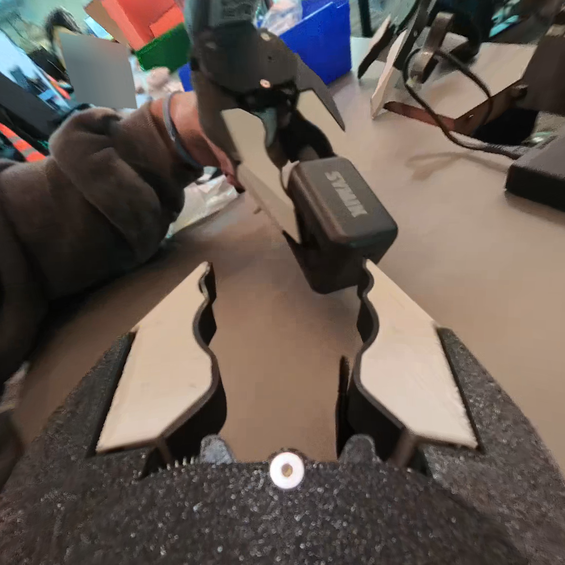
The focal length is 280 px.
Calculate the distance from the spot at pixel 383,277 to the spot at pixel 492,54.
(A) 13.3 in
(B) 18.9 in
(C) 9.4 in
(D) 26.8 in
(B) 18.9 in
What is the depth value of the spot at pixel 492,54?
(A) 15.3 in
(B) 9.7 in
(A) 15.3 in
the spot at pixel 495,216 further from lens than the spot at pixel 487,15
(A) Yes
(B) No
(B) No
How far is the spot at pixel 306,252 from me, looking through this camera?
(A) 1.0 in
(B) 3.8 in
(C) 7.4 in
(D) 1.9 in
(C) 7.4 in
How far apart, point to point, are the spot at pixel 412,429 and the spot at pixel 227,149?
(A) 4.8 in
(B) 7.2 in
(C) 10.9 in
(D) 16.3 in
(B) 7.2 in
